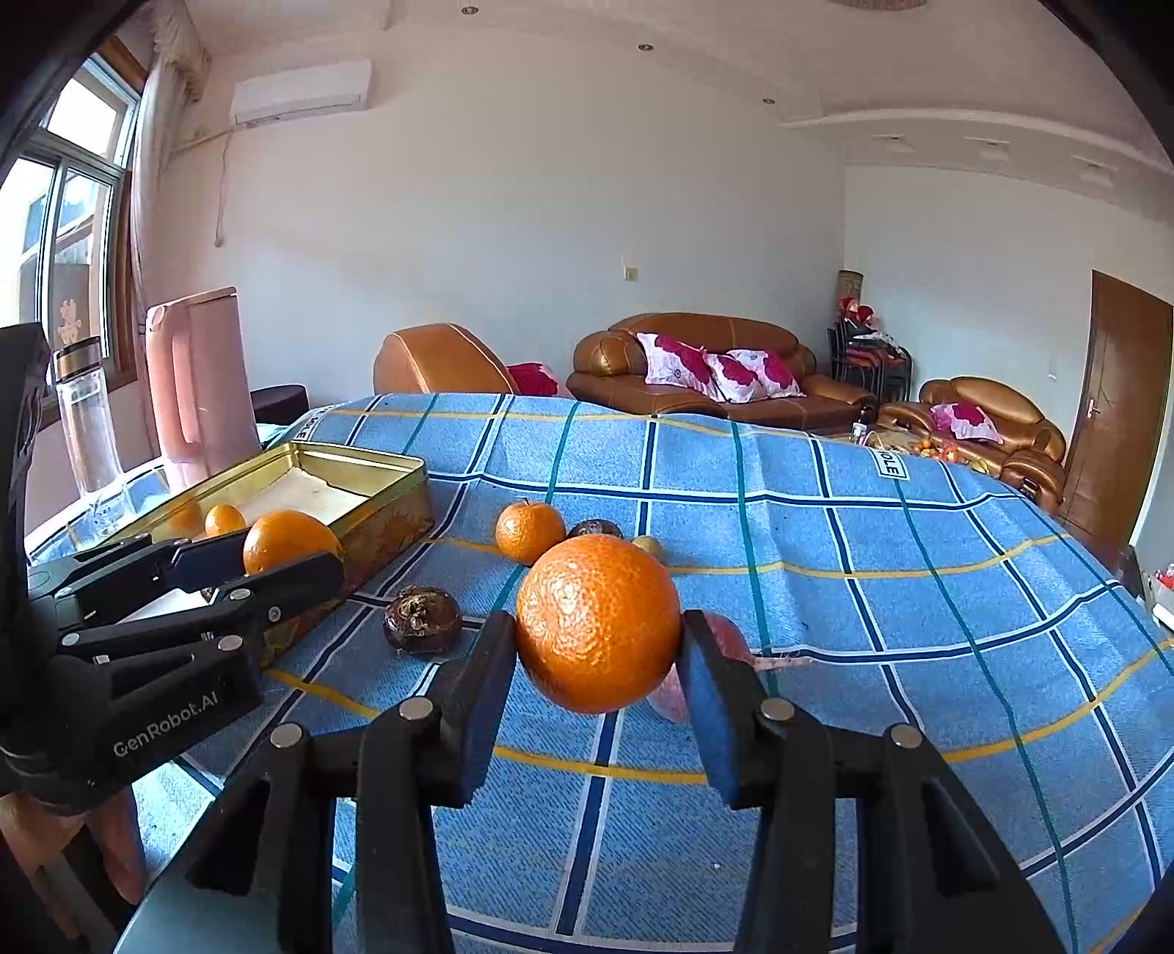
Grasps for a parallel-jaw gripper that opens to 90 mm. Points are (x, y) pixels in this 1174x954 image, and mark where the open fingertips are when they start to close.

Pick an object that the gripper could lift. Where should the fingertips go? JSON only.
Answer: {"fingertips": [[368, 642], [481, 616]]}

